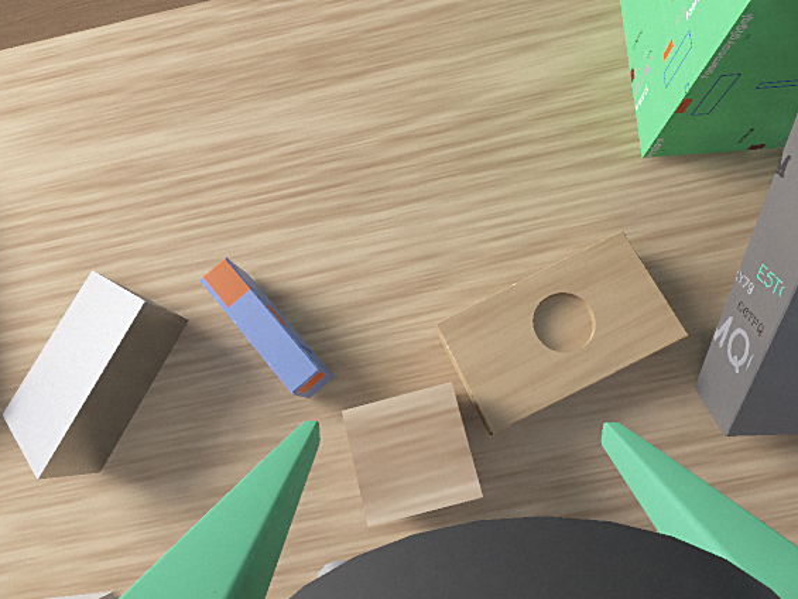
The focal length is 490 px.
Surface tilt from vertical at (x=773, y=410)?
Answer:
Approx. 41 deg
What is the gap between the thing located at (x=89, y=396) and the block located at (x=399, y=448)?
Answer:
Approx. 9.1 cm
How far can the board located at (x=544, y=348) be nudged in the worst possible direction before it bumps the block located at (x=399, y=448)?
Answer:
Approx. 0.6 cm
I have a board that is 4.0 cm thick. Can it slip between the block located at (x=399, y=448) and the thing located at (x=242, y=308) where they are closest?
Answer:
No
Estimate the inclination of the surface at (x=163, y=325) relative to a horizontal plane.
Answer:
Approx. 90 deg
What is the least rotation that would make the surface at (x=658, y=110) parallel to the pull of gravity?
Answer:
Approx. 0 deg
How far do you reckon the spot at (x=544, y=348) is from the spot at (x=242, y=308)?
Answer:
Approx. 12.1 cm
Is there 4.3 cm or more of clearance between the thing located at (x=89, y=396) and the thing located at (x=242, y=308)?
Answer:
No
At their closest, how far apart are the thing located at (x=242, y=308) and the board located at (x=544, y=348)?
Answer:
Approx. 4.8 cm
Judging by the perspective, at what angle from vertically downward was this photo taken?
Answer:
Approx. 17 deg
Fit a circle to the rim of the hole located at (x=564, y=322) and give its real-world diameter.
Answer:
Approx. 2.4 cm
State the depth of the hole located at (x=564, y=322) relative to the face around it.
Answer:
Approx. 0.4 cm
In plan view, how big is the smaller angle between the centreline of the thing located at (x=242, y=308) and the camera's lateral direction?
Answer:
Approx. 49 deg
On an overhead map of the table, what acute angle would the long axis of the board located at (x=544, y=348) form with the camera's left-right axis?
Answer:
Approx. 26 deg
